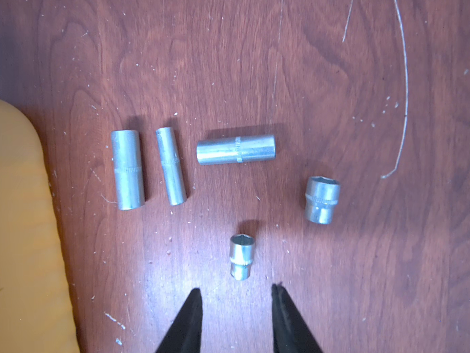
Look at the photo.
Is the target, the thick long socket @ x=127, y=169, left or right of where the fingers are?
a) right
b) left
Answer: b
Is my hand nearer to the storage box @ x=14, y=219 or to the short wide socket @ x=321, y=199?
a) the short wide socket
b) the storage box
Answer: a
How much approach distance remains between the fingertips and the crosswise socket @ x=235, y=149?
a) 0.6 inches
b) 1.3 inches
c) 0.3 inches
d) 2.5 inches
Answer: d
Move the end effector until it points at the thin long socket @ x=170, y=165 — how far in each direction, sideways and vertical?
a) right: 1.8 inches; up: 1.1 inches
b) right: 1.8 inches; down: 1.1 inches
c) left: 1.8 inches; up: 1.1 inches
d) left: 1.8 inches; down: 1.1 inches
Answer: c
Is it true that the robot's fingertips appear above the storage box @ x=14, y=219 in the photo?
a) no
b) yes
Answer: a
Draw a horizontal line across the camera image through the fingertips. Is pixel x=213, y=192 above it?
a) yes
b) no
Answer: a
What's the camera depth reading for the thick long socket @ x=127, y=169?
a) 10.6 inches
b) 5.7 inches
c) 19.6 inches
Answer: b
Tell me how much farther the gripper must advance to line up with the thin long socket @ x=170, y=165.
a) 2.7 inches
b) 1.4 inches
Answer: a
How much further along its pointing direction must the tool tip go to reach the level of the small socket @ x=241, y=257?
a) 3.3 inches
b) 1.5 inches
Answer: b
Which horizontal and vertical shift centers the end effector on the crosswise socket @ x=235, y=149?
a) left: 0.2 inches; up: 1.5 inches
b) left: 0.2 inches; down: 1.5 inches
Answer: a
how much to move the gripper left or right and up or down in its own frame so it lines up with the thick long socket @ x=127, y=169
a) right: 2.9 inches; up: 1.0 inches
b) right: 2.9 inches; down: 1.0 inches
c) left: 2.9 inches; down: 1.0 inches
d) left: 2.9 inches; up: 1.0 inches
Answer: d
